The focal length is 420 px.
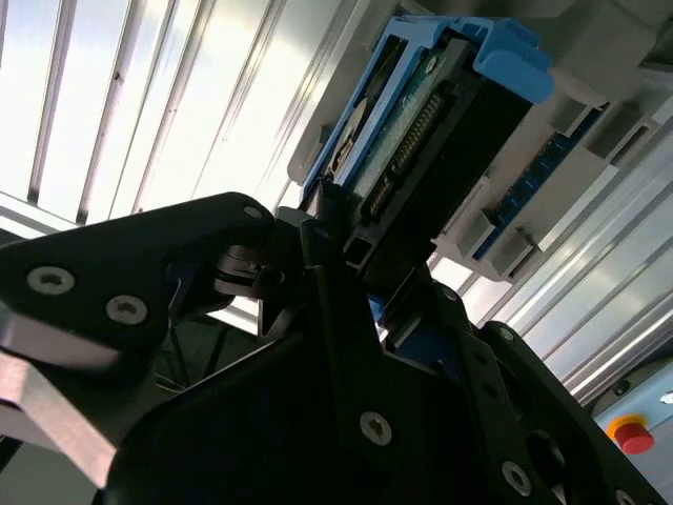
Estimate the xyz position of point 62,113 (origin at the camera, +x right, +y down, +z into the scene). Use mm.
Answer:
(-202, -102, 306)

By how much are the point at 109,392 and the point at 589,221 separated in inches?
14.45

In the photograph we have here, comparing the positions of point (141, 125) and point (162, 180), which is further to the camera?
point (162, 180)

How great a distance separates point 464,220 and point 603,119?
0.379 ft

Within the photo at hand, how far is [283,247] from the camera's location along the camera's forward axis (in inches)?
4.41

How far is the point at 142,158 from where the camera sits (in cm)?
32.2

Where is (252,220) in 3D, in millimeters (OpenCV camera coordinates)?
(-21, -8, 106)

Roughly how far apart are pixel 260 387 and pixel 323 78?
261 millimetres

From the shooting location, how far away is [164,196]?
0.338 meters

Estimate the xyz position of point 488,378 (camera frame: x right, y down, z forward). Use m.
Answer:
(0.033, 0.027, 0.089)

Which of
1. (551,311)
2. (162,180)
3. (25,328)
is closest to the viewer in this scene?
(25,328)

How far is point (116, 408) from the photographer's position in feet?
0.208

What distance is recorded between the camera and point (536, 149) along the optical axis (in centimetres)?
30.0

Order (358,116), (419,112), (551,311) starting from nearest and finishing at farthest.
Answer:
(419,112)
(358,116)
(551,311)

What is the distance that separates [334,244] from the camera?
11.4 cm

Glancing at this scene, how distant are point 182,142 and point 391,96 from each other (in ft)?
0.720

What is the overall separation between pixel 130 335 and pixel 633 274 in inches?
16.43

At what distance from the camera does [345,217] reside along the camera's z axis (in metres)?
0.135

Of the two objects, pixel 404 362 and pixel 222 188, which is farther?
pixel 222 188

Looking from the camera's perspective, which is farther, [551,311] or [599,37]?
[551,311]

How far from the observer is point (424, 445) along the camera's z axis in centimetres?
7.3

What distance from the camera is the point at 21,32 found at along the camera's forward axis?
0.916ft
